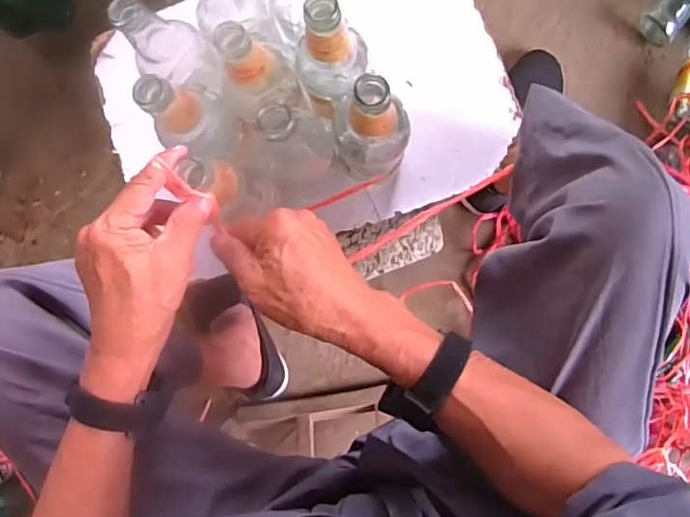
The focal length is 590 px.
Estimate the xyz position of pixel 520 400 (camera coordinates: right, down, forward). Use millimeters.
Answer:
(117, 92, 368)

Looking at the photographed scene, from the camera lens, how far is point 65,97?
34.10 inches

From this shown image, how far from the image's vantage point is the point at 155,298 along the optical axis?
364 mm

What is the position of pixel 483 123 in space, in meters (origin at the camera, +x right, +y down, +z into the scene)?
(0.159, -0.146, 0.642)

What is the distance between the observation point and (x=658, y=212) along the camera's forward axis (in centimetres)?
35.5

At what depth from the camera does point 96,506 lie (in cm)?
34.6

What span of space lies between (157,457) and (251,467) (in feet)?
0.276

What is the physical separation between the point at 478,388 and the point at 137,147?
1.563 feet

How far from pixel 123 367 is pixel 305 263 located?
137 millimetres

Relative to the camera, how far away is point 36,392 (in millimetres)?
408

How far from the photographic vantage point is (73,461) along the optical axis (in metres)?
0.343

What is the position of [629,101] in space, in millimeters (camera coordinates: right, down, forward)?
(454, -227, 825)

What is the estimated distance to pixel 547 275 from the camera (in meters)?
0.409

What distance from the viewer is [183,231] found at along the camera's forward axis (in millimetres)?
382

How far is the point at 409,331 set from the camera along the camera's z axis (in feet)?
1.270
